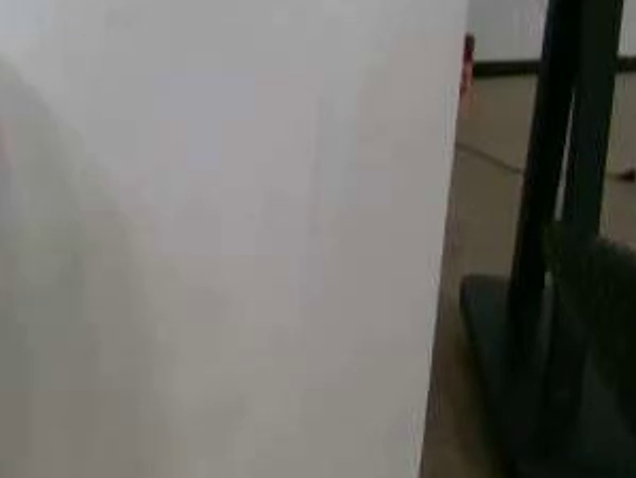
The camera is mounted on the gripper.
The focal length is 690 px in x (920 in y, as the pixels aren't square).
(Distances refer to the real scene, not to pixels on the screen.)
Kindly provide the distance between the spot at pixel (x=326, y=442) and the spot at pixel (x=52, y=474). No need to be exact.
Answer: approx. 25 centimetres
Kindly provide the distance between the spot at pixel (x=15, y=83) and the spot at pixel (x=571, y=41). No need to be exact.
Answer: approx. 81 centimetres
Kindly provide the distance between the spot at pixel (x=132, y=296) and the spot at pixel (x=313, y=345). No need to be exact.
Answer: approx. 16 centimetres
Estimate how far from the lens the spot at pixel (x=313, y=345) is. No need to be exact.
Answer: approx. 61 centimetres
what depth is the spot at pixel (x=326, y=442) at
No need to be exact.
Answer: approx. 64 centimetres
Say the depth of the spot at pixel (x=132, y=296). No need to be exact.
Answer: approx. 55 centimetres
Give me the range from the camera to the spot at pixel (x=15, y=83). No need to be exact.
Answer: approx. 47 centimetres
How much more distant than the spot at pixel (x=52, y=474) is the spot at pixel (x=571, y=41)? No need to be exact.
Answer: approx. 47 centimetres
